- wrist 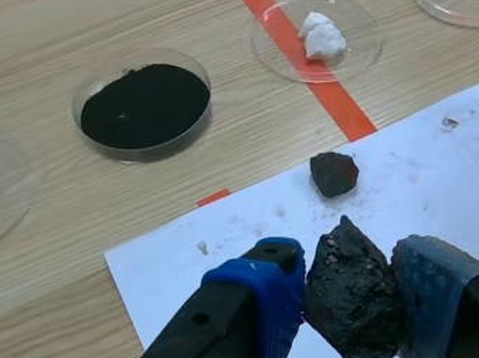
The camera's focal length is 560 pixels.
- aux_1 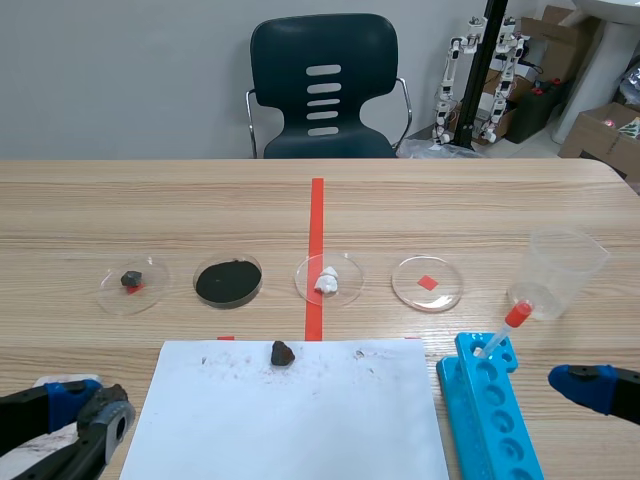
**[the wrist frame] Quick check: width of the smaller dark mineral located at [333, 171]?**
Roughly 26 mm.

